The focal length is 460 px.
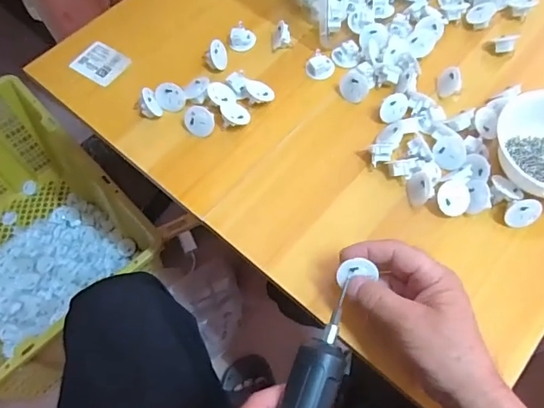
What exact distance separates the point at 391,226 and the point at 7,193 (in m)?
0.90

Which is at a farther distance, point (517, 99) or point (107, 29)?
point (107, 29)

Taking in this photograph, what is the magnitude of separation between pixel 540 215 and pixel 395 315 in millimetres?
208

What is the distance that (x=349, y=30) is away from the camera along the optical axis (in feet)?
1.78

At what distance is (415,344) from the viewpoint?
321 mm

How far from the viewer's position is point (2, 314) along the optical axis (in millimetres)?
836

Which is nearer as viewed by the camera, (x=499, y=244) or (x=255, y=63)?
(x=499, y=244)

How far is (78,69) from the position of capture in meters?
0.54

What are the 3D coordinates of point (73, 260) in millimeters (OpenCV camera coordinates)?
(-379, 108, 882)

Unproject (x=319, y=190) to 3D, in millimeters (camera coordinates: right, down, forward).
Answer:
(49, -14, 471)

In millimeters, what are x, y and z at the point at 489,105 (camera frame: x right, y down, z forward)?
(229, -103, 486)

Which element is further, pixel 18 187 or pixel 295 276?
pixel 18 187

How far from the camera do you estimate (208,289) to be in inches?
32.67

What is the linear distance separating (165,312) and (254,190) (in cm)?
15.3

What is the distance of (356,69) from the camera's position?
51.3cm

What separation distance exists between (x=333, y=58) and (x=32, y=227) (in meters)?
0.74

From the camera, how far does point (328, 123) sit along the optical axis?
502mm

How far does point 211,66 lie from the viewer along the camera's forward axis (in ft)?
1.72

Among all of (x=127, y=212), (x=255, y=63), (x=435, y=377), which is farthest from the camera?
(x=127, y=212)

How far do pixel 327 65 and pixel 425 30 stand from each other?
123mm

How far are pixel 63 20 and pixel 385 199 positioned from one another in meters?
0.62

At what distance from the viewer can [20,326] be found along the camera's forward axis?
81.6cm

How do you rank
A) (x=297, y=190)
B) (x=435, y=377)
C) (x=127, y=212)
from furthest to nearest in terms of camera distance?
1. (x=127, y=212)
2. (x=297, y=190)
3. (x=435, y=377)
